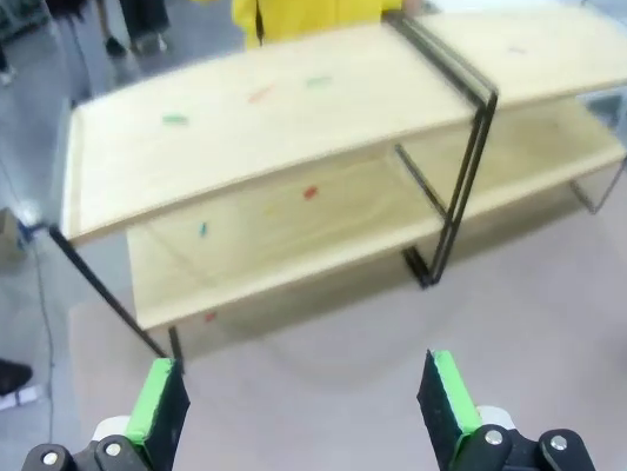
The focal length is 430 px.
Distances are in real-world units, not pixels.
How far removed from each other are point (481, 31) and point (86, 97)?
9.222 feet

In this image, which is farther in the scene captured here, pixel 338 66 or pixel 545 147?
pixel 545 147

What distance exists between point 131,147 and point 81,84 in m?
2.656

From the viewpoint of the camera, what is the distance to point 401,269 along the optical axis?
68.1 centimetres

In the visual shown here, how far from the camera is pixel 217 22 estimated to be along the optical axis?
9.528 ft

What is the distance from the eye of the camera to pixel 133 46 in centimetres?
272.6

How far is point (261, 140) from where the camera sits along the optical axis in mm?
370

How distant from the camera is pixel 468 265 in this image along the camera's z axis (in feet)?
2.229

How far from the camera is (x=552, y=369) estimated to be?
56.7 cm

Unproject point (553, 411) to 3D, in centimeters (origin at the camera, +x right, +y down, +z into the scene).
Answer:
(36.1, 25.7, 53.0)

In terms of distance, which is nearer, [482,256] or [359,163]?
[359,163]

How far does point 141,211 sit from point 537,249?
64.9cm

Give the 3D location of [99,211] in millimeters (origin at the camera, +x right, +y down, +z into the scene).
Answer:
(-185, -22, 339)

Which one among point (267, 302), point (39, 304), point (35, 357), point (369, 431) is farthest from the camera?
point (39, 304)

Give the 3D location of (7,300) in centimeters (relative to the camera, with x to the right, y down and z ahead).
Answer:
(-143.9, 29.6, 163.4)

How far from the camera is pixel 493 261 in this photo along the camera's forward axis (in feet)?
2.233

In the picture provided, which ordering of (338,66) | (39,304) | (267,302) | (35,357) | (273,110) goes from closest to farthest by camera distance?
(273,110), (338,66), (267,302), (35,357), (39,304)

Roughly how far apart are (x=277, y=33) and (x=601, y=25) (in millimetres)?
648

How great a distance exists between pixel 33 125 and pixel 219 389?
9.001 feet

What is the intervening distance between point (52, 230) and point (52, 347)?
1.539m

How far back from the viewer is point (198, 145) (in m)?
0.373

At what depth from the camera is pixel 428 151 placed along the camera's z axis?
609 millimetres

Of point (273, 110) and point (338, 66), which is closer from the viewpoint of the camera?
point (273, 110)
